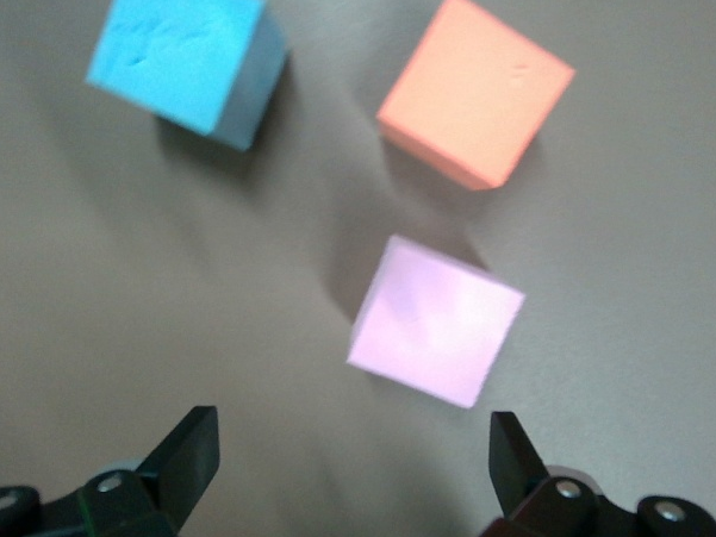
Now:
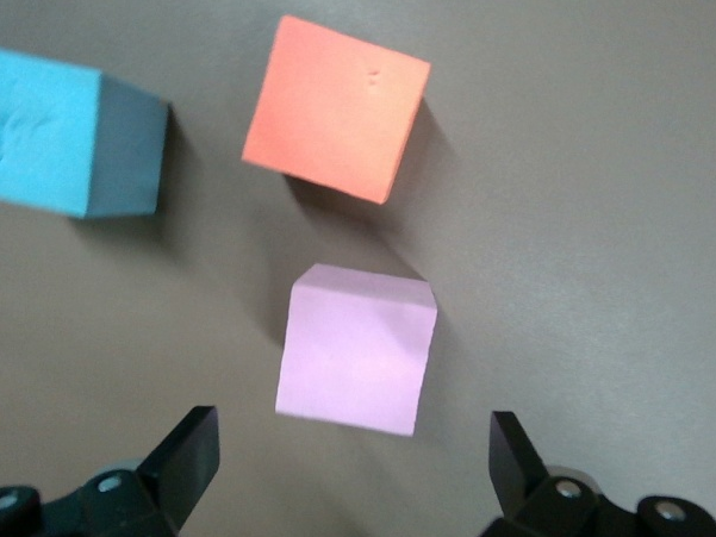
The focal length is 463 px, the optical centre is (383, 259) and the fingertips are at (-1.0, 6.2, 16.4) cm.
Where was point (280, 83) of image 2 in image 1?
[432, 54]
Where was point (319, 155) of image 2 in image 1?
[452, 128]
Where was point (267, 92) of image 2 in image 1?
[417, 58]
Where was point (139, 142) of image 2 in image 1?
[262, 78]
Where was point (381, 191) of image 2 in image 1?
[498, 175]
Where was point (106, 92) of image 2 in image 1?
[262, 20]
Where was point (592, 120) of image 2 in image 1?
[675, 157]
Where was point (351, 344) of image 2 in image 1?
[436, 312]
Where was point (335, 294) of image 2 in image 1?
[431, 262]
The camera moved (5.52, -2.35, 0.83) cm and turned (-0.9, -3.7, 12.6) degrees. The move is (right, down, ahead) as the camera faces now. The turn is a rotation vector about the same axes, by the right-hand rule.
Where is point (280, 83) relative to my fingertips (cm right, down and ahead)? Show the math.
Match in image 1: (432, 54)
Lens distortion: small
Corrected for the turn = (432, 54) rotated by (0.9, 3.7, -12.6) degrees = (415, 35)
Disparity in x = 415 − 280 = 135 px
Pixels from centre = 415 − 383 = 32 px
Depth = (focal length × move right − pixels from centre × move ahead) ÷ disparity = (463 × 5.52 − 32 × 0.83) ÷ 135 = (2555.76 − 26.56) ÷ 135 = 2529.2 ÷ 135 = 18.7 cm
Right of the camera = (x − centre x) × depth ÷ focal length = (280 − 383) × 18.7 ÷ 463 = -4.2 cm
Down from the camera = (y − centre y) × depth ÷ focal length = (83 − 259) × 18.7 ÷ 463 = -7.1 cm
Offset = (right, down, depth) − fingertips = (-4.2, -7.1, 18.7) − (-1.0, 6.2, 16.4) = (-3.2, -13.3, 2.3) cm
Between the fingers? no
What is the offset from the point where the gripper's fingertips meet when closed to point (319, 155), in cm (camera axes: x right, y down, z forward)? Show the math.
Match in image 1: (452, 128)
Lens distortion: small
Corrected for the turn = (452, 128) rotated by (0.9, 3.7, -12.6) degrees = (451, 103)
Disparity in x = 451 − 319 = 132 px
Pixels from centre = 451 − 383 = 68 px
Depth = (focal length × move right − pixels from centre × move ahead) ÷ disparity = (463 × 5.52 − 68 × 0.83) ÷ 132 = (2555.76 − 56.44) ÷ 132 = 2499.32 ÷ 132 = 18.9 cm
Right of the camera = (x − centre x) × depth ÷ focal length = (319 − 383) × 18.9 ÷ 463 = -2.6 cm
Down from the camera = (y − centre y) × depth ÷ focal length = (155 − 259) × 18.9 ÷ 463 = -4.2 cm
Offset = (right, down, depth) − fingertips = (-2.6, -4.2, 18.9) − (-1.0, 6.2, 16.4) = (-1.6, -10.4, 2.5) cm
Between the fingers? no
